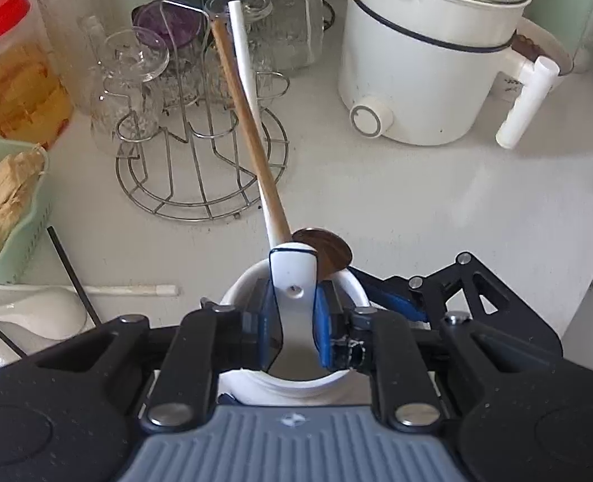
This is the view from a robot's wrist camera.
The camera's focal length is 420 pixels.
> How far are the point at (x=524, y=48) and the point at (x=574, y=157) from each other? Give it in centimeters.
16.7 centimeters
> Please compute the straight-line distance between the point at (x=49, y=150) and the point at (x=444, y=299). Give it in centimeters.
41.0 centimeters
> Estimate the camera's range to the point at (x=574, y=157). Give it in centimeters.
43.6 centimeters
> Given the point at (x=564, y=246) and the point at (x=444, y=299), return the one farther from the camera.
the point at (x=564, y=246)
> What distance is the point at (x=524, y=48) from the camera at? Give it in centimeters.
47.1 centimeters
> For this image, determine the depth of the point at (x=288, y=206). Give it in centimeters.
37.2 centimeters
